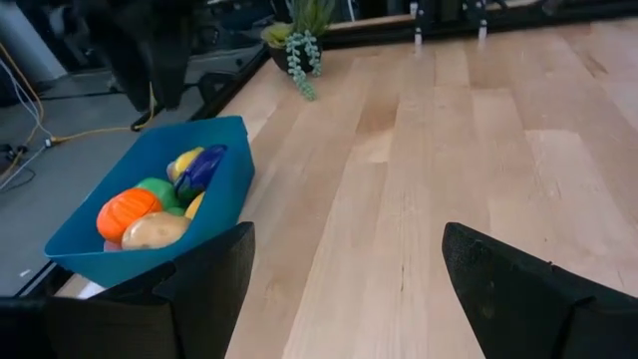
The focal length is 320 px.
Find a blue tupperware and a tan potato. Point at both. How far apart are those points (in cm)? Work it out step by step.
Blue tupperware: pixel (74, 245), depth ≈ 26.9 cm
Tan potato: pixel (158, 229), depth ≈ 24.7 cm
Gap in the image plane ≈ 8.5 cm
Depth gap = 26.9 − 24.7 = 2.2 cm
Straight-line distance = √(gap in the image plane² + depth gap²) = √(8.5² + 2.2²) = 8.8 cm
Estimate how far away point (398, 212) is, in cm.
29.5
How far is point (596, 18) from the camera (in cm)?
51.3
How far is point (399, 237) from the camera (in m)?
0.273
